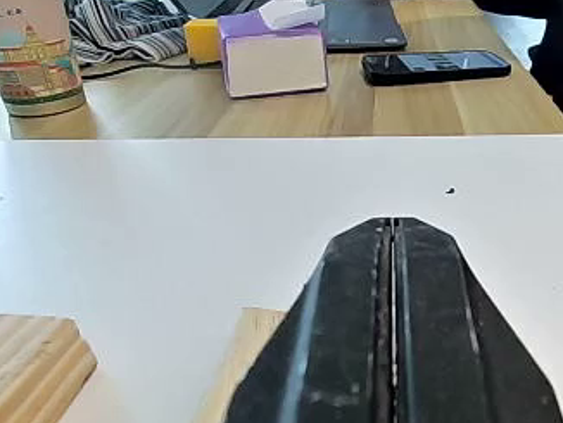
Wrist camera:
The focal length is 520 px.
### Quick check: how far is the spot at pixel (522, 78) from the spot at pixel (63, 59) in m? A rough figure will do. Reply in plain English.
I'd say 0.45m.

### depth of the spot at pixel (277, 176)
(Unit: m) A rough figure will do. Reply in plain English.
0.36m, roughly.

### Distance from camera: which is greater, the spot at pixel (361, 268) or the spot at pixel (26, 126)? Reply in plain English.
The spot at pixel (26, 126) is farther.

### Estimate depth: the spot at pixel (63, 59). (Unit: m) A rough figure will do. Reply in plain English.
I'd say 0.51m.

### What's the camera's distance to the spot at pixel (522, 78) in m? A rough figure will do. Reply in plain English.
The spot at pixel (522, 78) sits about 0.54m away.

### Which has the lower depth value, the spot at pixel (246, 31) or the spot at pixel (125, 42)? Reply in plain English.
the spot at pixel (246, 31)

